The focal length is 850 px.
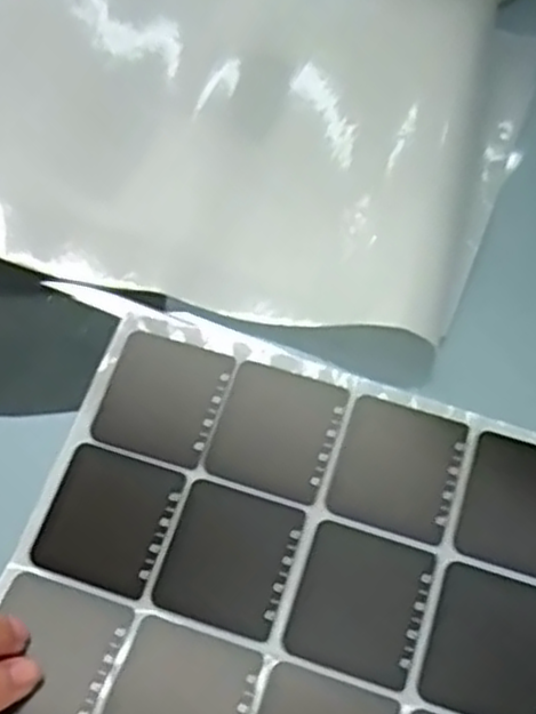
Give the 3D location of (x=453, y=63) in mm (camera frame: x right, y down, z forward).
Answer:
(92, -147, 444)

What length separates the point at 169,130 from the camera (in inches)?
16.82

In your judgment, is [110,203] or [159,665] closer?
[159,665]

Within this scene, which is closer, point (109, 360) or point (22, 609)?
point (22, 609)

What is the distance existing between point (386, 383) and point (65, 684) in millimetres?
180

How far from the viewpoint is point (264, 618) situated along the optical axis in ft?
1.054

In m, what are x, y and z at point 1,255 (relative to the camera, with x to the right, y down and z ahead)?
(-0.120, -0.046, 0.382)

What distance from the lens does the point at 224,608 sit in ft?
1.057

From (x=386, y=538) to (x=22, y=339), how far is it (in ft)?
0.599

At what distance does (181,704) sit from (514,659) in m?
0.127

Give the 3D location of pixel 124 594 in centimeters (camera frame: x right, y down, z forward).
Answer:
(-5.6, 9.3, 32.3)

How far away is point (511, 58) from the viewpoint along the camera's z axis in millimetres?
452

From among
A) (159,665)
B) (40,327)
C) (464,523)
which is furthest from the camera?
(40,327)

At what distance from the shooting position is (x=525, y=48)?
46.0 cm

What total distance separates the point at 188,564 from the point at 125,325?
0.112 m

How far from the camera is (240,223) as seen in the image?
1.315 feet

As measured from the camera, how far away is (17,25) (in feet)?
1.437

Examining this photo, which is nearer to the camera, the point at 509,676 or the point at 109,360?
the point at 509,676

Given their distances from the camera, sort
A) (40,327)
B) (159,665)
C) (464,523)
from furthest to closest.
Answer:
(40,327), (464,523), (159,665)

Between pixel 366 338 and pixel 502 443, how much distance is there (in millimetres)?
73

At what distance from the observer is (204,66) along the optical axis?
0.453 m

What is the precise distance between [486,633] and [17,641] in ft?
0.577

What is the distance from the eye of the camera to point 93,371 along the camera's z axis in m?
0.368
